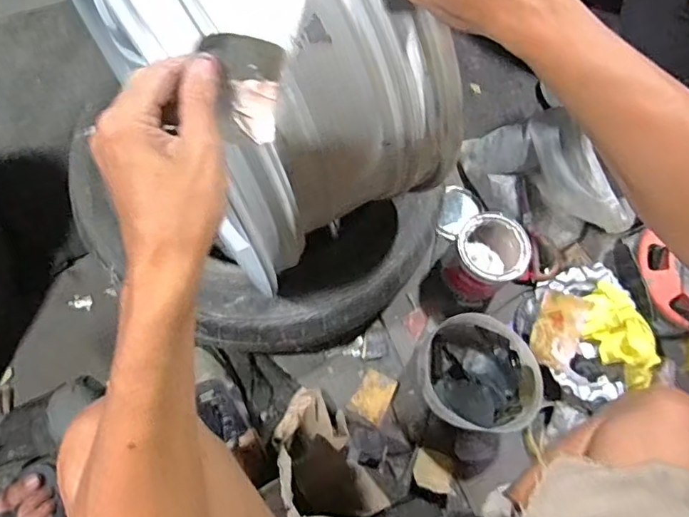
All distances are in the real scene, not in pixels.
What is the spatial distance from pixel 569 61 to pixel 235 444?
1.928ft

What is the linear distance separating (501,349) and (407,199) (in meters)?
0.267

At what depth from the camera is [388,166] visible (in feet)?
1.837

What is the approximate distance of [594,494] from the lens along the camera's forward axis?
599 mm

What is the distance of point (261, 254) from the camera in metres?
0.480

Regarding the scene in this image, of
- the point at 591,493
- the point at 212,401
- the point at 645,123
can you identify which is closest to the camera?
the point at 645,123

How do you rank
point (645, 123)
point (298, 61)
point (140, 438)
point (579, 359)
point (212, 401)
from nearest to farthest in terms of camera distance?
point (140, 438), point (645, 123), point (298, 61), point (212, 401), point (579, 359)

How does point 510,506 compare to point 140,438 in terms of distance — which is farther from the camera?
point 510,506

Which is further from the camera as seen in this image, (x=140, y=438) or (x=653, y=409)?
(x=653, y=409)

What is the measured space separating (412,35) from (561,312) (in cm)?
53.8

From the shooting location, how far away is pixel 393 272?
74.1cm

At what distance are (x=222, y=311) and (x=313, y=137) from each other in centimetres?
30.3

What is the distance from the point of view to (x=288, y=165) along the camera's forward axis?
484mm

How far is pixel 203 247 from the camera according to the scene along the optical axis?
29.5 centimetres

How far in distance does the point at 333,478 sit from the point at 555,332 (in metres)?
0.403

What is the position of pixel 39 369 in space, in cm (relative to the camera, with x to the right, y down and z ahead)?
(-45.8, 16.2, 81.9)

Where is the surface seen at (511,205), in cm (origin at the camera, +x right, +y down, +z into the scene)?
(27.3, -9.3, 91.6)

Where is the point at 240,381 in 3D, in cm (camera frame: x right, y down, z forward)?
(-15.6, 17.7, 82.3)

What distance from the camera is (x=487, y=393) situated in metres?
0.797

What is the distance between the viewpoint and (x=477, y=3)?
1.215ft

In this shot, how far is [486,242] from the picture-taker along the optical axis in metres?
0.865

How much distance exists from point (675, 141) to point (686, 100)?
1.07 inches

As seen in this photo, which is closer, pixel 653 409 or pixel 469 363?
pixel 653 409
